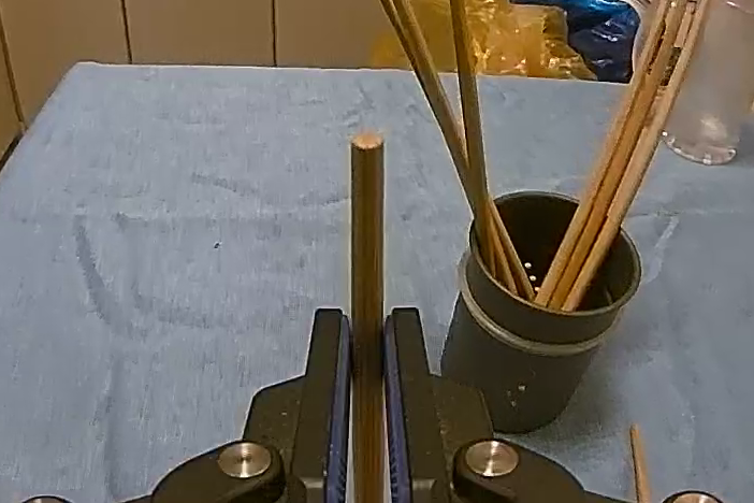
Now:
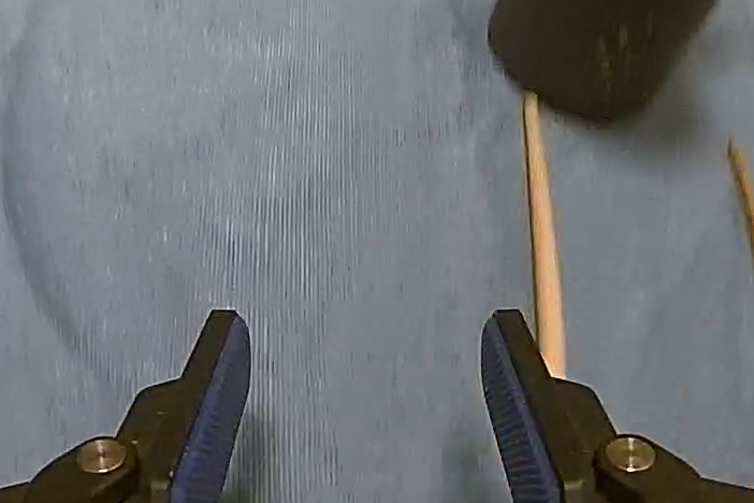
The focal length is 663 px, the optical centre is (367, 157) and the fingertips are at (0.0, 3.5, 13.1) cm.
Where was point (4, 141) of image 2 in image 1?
[111, 467]
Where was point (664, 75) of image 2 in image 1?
[570, 396]
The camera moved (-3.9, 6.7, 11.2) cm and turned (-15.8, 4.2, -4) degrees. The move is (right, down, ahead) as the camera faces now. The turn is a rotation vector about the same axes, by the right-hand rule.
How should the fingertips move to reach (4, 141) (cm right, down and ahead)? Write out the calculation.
In image 1: (111, 467)
Lens distortion: too large to triangulate
Estimated depth ≈ 19.0 cm
Right of the camera ≈ -11.6 cm
Down from the camera ≈ -0.5 cm
From the fingertips = (right, down, depth) − fingertips = (-11.6, -0.5, 19.0) − (0.0, 3.5, 13.1) = (-11.6, -4.0, 5.9) cm
Would closing now pinch that exact spot? no
